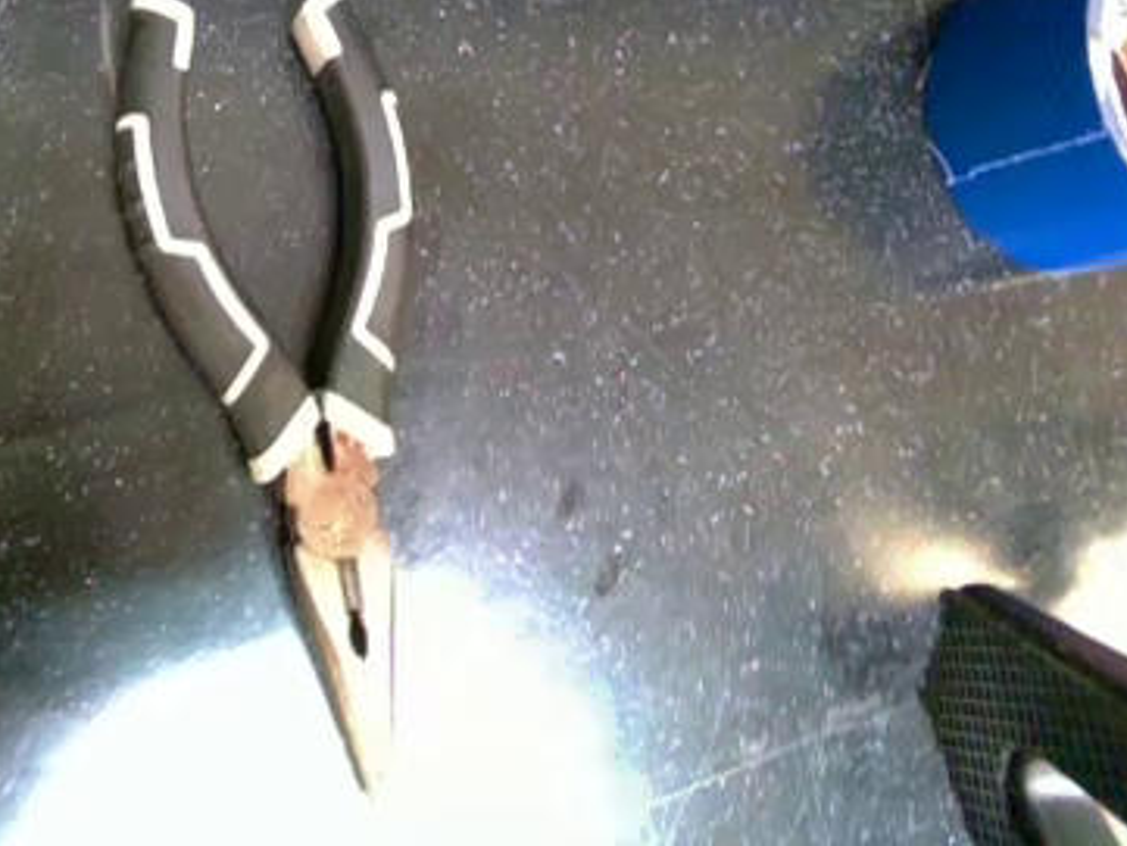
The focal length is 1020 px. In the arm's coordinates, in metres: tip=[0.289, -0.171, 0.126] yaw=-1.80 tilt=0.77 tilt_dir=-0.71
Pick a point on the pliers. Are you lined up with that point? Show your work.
Pliers: at (319, 435)
Going straight down, the gripper lands at: (223, 569)
Error right in the picture ~ 0.014 m
Error up in the picture ~ 0.026 m
Picture right, in the arm's axes = (cos(yaw), sin(yaw)) = (cos(-1.80), sin(-1.80)) = (-0.227, -0.974)
Picture up, in the arm's axes = (-sin(yaw), cos(yaw)) = (0.974, -0.227)
Move = error right * picture right + error up * picture up = 0.014 * (-0.227, -0.974) + 0.026 * (0.974, -0.227) = (0.022, -0.020) m
Target = tip + move = (0.289, -0.171) + (0.022, -0.020) = (0.311, -0.191) m
Distance to move = sqrt(0.022**2 + (-0.020)**2) = 0.030 m
Lined up (within 0.02 m)? 0.030 >= 0.02, so no
